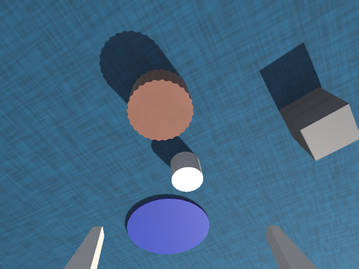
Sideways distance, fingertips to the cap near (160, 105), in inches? 0.4 inches to the left
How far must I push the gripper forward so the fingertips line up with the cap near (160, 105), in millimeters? 100 millimeters
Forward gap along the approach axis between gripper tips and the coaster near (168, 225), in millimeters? 124 millimeters
